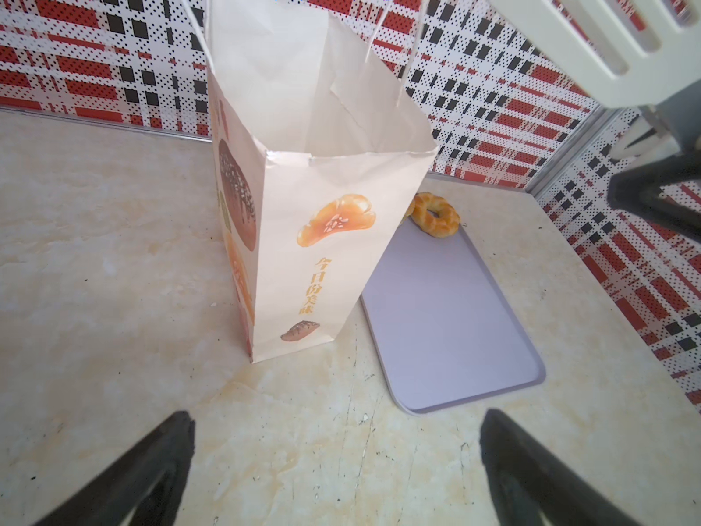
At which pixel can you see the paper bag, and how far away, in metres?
[320, 191], 0.171 metres

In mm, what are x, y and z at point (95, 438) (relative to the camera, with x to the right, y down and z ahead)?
(-228, 147, 256)

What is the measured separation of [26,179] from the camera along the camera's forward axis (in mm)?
372

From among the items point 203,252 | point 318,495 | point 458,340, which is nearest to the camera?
point 318,495

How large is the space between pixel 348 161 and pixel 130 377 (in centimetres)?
30.2

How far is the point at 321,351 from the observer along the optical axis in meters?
0.37

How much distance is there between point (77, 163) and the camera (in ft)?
1.35

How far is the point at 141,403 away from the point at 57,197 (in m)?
0.29

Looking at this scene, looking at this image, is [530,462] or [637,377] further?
[637,377]

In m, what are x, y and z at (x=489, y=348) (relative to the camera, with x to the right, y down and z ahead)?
(0.208, 0.121, 0.459)

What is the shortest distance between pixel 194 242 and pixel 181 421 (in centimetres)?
35.9

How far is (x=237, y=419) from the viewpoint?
30.1 cm

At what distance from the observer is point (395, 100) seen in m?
0.23

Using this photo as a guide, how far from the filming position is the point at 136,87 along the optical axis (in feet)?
1.58

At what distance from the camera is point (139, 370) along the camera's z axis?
29.6 centimetres

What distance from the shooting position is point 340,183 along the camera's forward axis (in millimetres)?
173

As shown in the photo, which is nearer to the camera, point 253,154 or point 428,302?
point 253,154

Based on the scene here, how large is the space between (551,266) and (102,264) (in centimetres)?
78.9

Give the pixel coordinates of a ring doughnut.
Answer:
(436, 214)
